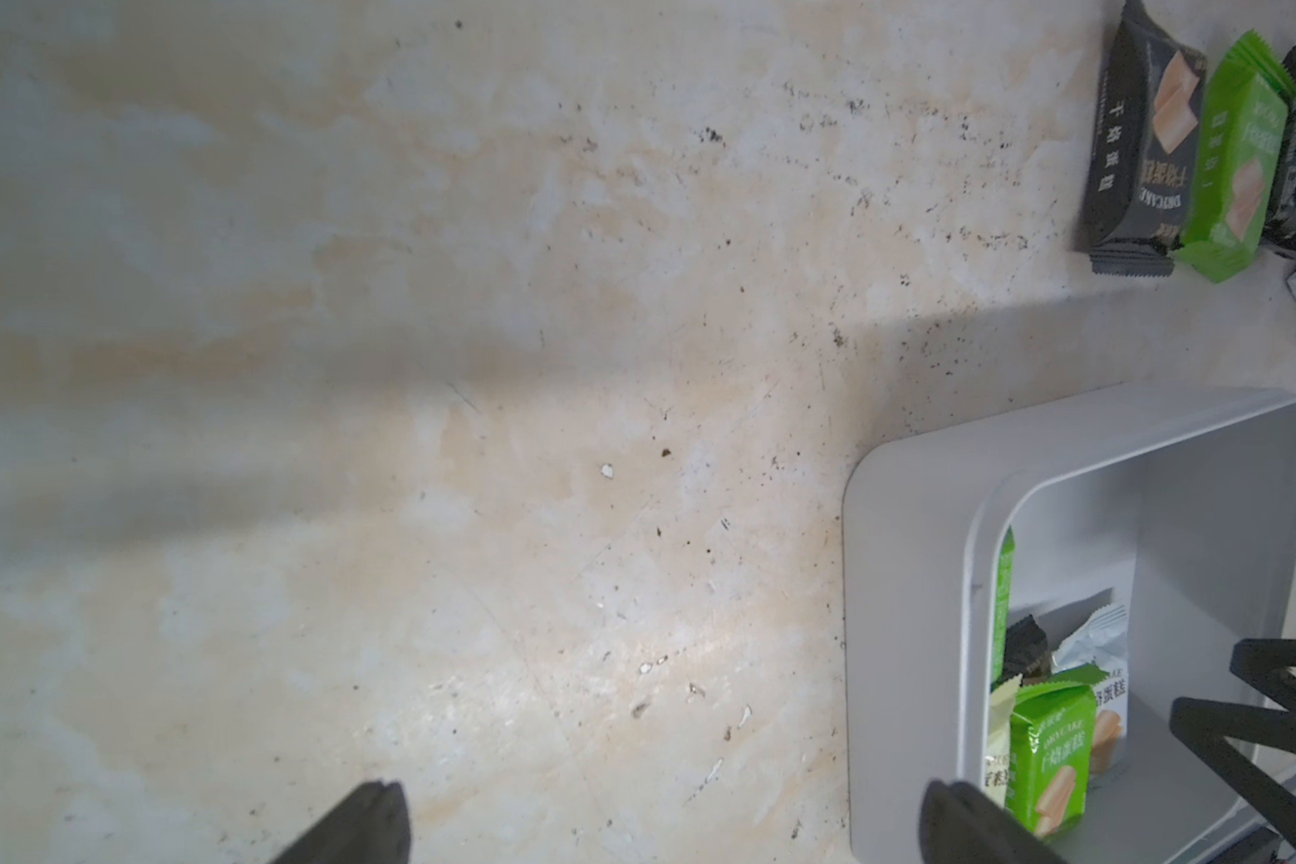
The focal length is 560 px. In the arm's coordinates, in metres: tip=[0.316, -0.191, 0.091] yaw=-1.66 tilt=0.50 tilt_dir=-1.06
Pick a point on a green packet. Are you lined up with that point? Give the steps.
Green packet: pixel (1252, 84)
Going straight down, the gripper lands at: (529, 600)
Offset right in the picture ≈ 0.297 m
Offset up in the picture ≈ 0.164 m
Picture right, in the arm's axes = (cos(yaw), sin(yaw)) = (cos(-1.66), sin(-1.66)) = (-0.089, -0.996)
Picture up, in the arm's axes = (-sin(yaw), cos(yaw)) = (0.996, -0.089)
Move = offset right · picture right + offset up · picture up = 0.297 · (-0.089, -0.996) + 0.164 · (0.996, -0.089) = (0.137, -0.310) m
Goal = tip + move = (0.316, -0.191) + (0.137, -0.310) = (0.453, -0.501) m
Distance to move = √(0.137² + (-0.310)²) = 0.339 m
Lined up (within 0.02 m)? 0.339 ≥ 0.02, so no
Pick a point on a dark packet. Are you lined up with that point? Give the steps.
Dark packet: pixel (1152, 81)
Going straight down, the gripper lands at: (529, 600)
Offset right in the picture ≈ 0.233 m
Offset up in the picture ≈ 0.156 m
Picture right, in the arm's axes = (cos(yaw), sin(yaw)) = (cos(-1.66), sin(-1.66)) = (-0.089, -0.996)
Picture up, in the arm's axes = (-sin(yaw), cos(yaw)) = (0.996, -0.089)
Move = offset right · picture right + offset up · picture up = 0.233 · (-0.089, -0.996) + 0.156 · (0.996, -0.089) = (0.135, -0.246) m
Goal = tip + move = (0.316, -0.191) + (0.135, -0.246) = (0.451, -0.437) m
Distance to move = √(0.135² + (-0.246)²) = 0.281 m
Lined up (within 0.02 m)? 0.281 ≥ 0.02, so no
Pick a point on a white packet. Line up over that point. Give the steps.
White packet: pixel (1097, 645)
Going straight down, the gripper lands at: (529, 600)
Offset right in the picture ≈ 0.266 m
Offset up in the picture ≈ -0.064 m
Picture right, in the arm's axes = (cos(yaw), sin(yaw)) = (cos(-1.66), sin(-1.66)) = (-0.089, -0.996)
Picture up, in the arm's axes = (-sin(yaw), cos(yaw)) = (0.996, -0.089)
Move = offset right · picture right + offset up · picture up = 0.266 · (-0.089, -0.996) + (-0.064) · (0.996, -0.089) = (-0.087, -0.259) m
Goal = tip + move = (0.316, -0.191) + (-0.087, -0.259) = (0.229, -0.450) m
Distance to move = √((-0.087)² + (-0.259)²) = 0.273 m
Lined up before the move (within 0.02 m)? 0.273 ≥ 0.02, so no
